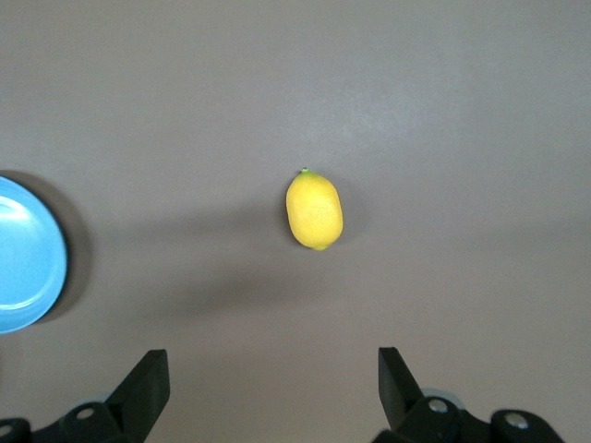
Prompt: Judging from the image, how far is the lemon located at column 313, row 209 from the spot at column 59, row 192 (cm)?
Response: I get 31 centimetres.

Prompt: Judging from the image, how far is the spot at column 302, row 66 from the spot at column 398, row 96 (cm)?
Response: I get 11 centimetres.

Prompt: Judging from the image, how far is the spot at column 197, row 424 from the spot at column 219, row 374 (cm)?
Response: I get 8 centimetres.

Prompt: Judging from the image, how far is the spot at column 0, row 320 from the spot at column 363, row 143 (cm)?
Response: I get 50 centimetres.

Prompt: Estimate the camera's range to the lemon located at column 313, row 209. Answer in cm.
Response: It's roughly 38 centimetres from the lens.

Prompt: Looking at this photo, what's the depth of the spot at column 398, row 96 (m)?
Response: It's 0.41 metres away.

